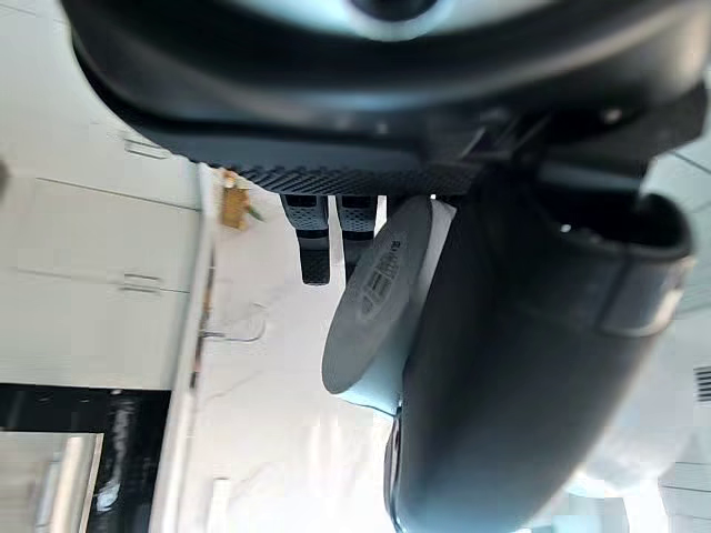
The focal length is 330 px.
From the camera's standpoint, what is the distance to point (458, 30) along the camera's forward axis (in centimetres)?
3.9

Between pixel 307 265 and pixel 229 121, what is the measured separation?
10.0 centimetres

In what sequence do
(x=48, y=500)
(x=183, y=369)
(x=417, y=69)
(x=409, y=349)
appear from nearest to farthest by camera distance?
(x=417, y=69) → (x=409, y=349) → (x=48, y=500) → (x=183, y=369)

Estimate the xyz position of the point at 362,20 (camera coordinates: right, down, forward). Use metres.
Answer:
(-0.001, -0.031, 0.039)

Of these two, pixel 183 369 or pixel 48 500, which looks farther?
pixel 183 369

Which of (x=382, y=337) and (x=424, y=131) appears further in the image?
(x=382, y=337)

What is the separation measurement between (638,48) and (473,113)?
20 millimetres

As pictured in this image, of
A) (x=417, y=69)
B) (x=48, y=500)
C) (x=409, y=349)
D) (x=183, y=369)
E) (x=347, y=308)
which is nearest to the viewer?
(x=417, y=69)

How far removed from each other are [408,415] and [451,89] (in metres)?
0.06

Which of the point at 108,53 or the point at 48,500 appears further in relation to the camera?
the point at 48,500

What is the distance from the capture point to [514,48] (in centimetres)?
4.0

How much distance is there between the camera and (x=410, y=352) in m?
0.07

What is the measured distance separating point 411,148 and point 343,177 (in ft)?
0.09

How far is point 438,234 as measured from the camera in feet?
0.24

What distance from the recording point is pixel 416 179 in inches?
2.84

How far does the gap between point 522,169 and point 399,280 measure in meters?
0.04

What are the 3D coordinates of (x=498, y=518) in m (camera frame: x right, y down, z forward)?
(0.023, 0.042, 0.060)

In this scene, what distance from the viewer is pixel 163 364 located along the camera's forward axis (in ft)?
4.33

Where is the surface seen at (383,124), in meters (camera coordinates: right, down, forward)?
(0.001, -0.023, 0.047)

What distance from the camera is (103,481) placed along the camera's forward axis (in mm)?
1138

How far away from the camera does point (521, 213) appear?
45 millimetres

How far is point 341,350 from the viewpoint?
0.290 ft

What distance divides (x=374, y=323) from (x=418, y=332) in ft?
0.04
